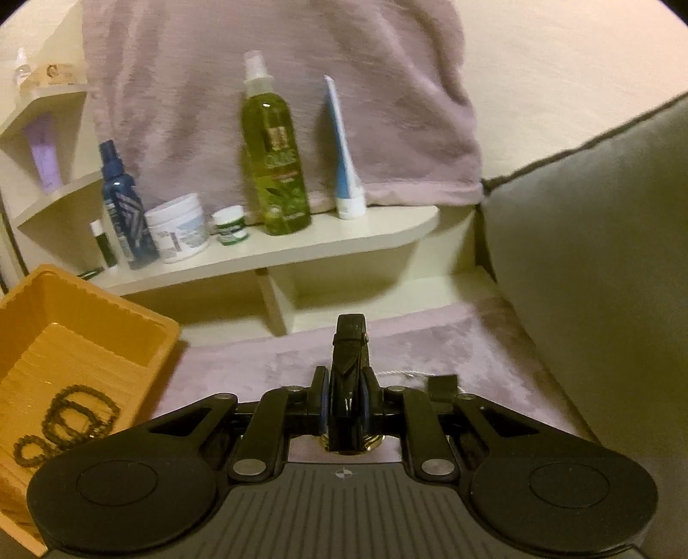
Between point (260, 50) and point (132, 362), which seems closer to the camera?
point (260, 50)

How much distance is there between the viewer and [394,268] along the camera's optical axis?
0.381 m

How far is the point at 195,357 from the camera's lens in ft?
1.034

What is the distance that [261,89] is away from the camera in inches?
9.46

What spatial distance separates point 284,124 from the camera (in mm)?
255

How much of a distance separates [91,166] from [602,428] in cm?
58.7

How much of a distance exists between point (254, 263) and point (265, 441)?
228mm

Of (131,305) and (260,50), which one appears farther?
(131,305)

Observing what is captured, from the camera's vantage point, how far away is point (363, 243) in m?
0.264

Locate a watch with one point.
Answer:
(351, 353)

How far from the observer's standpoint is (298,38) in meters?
0.236

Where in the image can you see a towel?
[297, 72]

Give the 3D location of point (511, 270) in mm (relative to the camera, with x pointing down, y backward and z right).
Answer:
(-24, -268, 158)

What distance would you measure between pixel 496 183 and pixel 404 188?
10.5 cm

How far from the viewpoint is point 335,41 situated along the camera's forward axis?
0.779 feet

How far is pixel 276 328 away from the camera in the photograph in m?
0.321

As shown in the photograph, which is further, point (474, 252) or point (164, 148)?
point (474, 252)

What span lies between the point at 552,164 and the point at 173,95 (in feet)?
1.235

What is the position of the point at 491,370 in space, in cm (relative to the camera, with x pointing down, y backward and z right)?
(6.0, -23.6, 12.1)

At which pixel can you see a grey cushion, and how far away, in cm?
[602, 258], 15.1 cm

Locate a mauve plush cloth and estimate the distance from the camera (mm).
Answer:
(452, 344), 271 mm
